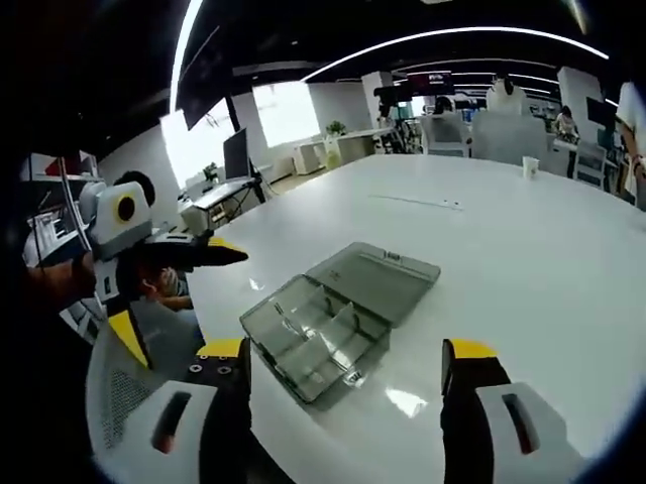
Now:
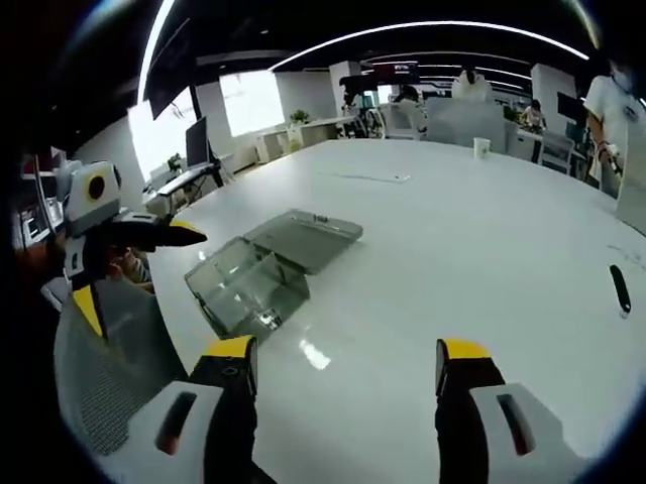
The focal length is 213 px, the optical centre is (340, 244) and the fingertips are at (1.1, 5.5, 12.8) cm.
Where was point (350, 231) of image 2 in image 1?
[427, 273]
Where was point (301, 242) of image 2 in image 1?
[374, 284]
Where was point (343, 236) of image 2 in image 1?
[420, 278]
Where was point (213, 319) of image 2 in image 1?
[278, 370]
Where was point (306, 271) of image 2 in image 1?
[391, 326]
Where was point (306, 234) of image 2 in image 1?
[377, 273]
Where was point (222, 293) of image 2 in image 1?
[286, 339]
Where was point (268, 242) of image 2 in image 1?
[336, 281]
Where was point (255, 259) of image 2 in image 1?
[324, 302]
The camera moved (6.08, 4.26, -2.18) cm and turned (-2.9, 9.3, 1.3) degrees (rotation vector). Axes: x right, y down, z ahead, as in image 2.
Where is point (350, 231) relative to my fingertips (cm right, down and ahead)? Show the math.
Match in image 1: (427, 273)
Lens distortion: too large to triangulate
Depth by eye ≈ 32.0 cm
Right of the camera = (x - centre x) * depth / focal length = (350 - 340) * 32.0 / 213 = 1.5 cm
Down from the camera = (y - centre y) * depth / focal length = (231 - 244) * 32.0 / 213 = -2.0 cm
From the fingertips = (right, down, depth) - fingertips = (1.5, -2.0, 32.0) - (1.1, 5.5, 12.8) = (0.4, -7.5, 19.2) cm
Between the fingers? no
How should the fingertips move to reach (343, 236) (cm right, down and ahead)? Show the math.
Match in image 1: (420, 278)
Lens distortion: too large to triangulate
Depth by eye ≈ 31.3 cm
Right of the camera = (x - centre x) * depth / focal length = (343 - 340) * 31.3 / 213 = 0.4 cm
Down from the camera = (y - centre y) * depth / focal length = (236 - 244) * 31.3 / 213 = -1.2 cm
From the fingertips = (right, down, depth) - fingertips = (0.4, -1.2, 31.3) - (1.1, 5.5, 12.8) = (-0.7, -6.7, 18.5) cm
Between the fingers? no
